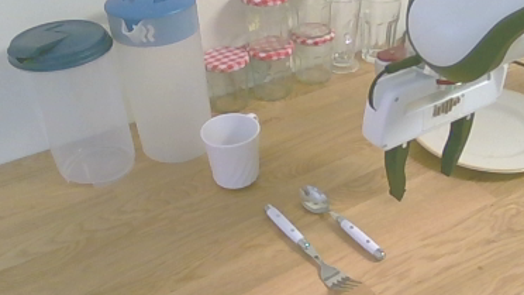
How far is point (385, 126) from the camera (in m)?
0.586
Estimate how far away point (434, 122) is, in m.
0.633
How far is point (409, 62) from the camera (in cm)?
57.8
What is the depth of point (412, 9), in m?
0.454
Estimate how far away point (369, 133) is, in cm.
60.2
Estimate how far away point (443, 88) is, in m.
0.615
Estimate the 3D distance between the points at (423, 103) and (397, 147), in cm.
5.8
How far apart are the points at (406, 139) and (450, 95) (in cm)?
7.0
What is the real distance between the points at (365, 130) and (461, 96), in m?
0.125
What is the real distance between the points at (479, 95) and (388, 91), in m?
0.150
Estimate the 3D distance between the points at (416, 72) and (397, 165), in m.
0.118
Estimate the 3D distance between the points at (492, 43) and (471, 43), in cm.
1.6
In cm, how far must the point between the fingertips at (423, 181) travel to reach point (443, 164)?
4.1
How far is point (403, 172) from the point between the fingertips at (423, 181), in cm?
6.5
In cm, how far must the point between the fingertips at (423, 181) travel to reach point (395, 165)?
7.5
